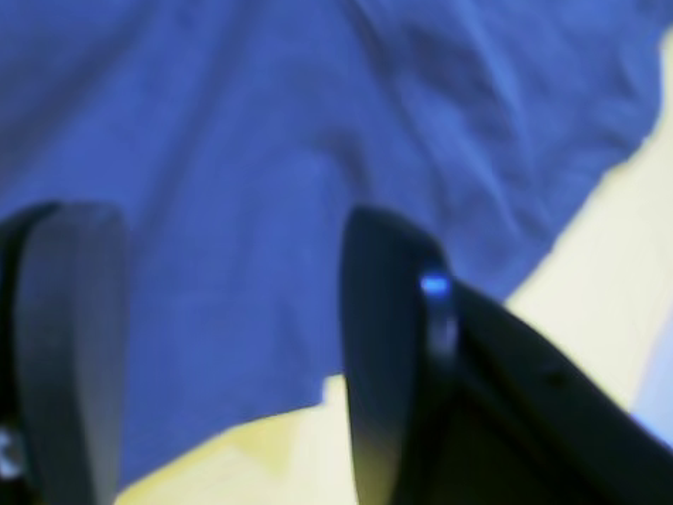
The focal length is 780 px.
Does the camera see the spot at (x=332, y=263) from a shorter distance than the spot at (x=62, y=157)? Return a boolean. False
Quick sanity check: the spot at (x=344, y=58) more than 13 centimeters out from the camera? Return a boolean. True
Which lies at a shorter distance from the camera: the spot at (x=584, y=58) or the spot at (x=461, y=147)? The spot at (x=461, y=147)
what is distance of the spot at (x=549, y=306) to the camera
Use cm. Roughly 36.0 centimeters
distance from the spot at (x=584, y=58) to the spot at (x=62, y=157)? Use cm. Roughly 23.0 centimeters
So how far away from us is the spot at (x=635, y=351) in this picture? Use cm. Roughly 46.9 centimeters
